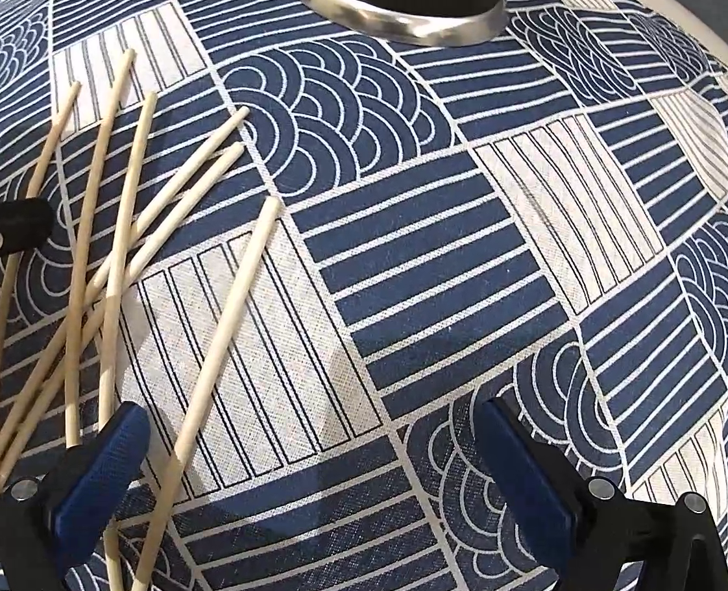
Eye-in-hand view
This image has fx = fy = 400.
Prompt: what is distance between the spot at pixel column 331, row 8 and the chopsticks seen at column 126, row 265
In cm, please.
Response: 14.6

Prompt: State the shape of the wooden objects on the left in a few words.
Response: Long, thin, straight rods

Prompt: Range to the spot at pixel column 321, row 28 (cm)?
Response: 15.2

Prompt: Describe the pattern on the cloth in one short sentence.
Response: It is a patchwork of squares filled with stripes or overlapping wave-like arcs in navy and off-white.

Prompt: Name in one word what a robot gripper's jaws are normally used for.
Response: Grasping

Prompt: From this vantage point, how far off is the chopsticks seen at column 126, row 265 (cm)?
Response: 11.7

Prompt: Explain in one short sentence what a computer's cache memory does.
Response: It keeps frequently used data close to the processor so it can be accessed faster.

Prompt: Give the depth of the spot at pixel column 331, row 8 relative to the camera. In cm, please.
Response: 15.2

